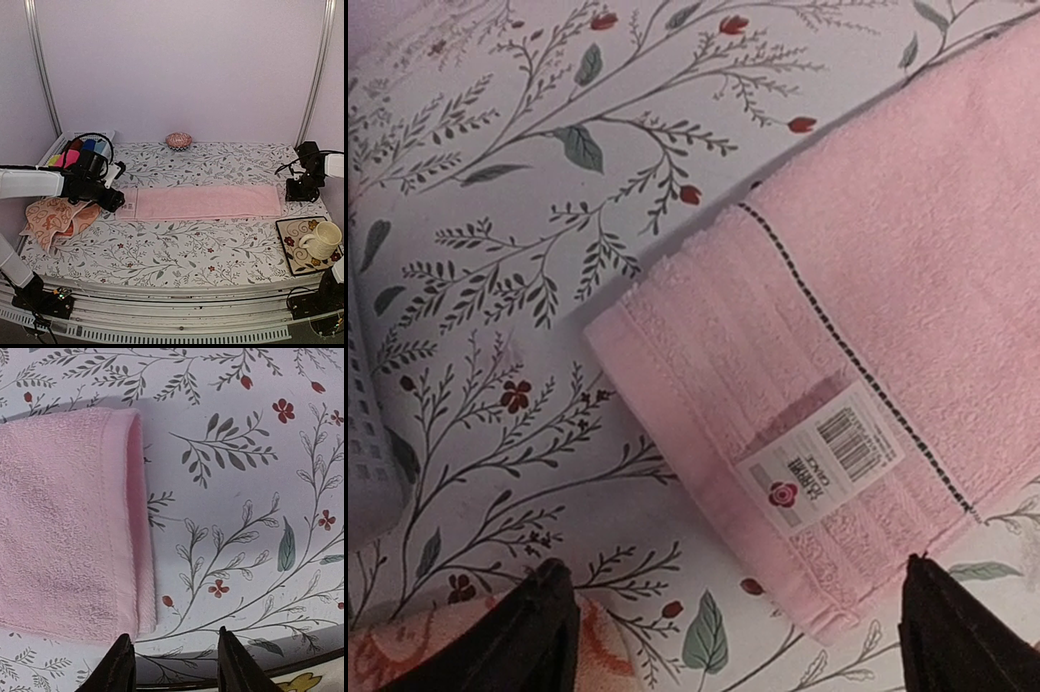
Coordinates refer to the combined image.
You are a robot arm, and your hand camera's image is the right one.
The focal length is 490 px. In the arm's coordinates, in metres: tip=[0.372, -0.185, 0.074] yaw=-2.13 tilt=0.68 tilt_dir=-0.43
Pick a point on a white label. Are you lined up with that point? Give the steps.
White label: at (820, 463)
Where the gripper would land, going straight down: (759, 538)
Error right in the image ~ 0.020 m
Error up in the image ~ 0.024 m
Image right, in the arm's axes = (cos(yaw), sin(yaw)) = (cos(-2.13), sin(-2.13)) = (-0.531, -0.848)
Image up, in the arm's axes = (-sin(yaw), cos(yaw)) = (0.848, -0.531)
Move = error right * image right + error up * image up = 0.020 * (-0.531, -0.848) + 0.024 * (0.848, -0.531) = (0.010, -0.030) m
New position = tip + move = (0.372, -0.185) + (0.010, -0.030) = (0.382, -0.215) m
Length of the move = sqrt(0.010**2 + (-0.030)**2) = 0.032 m
Lined up (within 0.02 m)? 0.032 >= 0.02, so no
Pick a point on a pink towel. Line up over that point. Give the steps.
Pink towel: at (974, 288)
Where the gripper would land, going straight down: (759, 538)
Error right in the image ~ 0.083 m
Error up in the image ~ 0.086 m
Image right, in the arm's axes = (cos(yaw), sin(yaw)) = (cos(-2.13), sin(-2.13)) = (-0.531, -0.848)
Image up, in the arm's axes = (-sin(yaw), cos(yaw)) = (0.848, -0.531)
Move = error right * image right + error up * image up = 0.083 * (-0.531, -0.848) + 0.086 * (0.848, -0.531) = (0.029, -0.116) m
New position = tip + move = (0.372, -0.185) + (0.029, -0.116) = (0.401, -0.301) m
Length of the move = sqrt(0.029**2 + (-0.116)**2) = 0.120 m
Already lined up (within 0.02 m)? 0.120 >= 0.02, so no
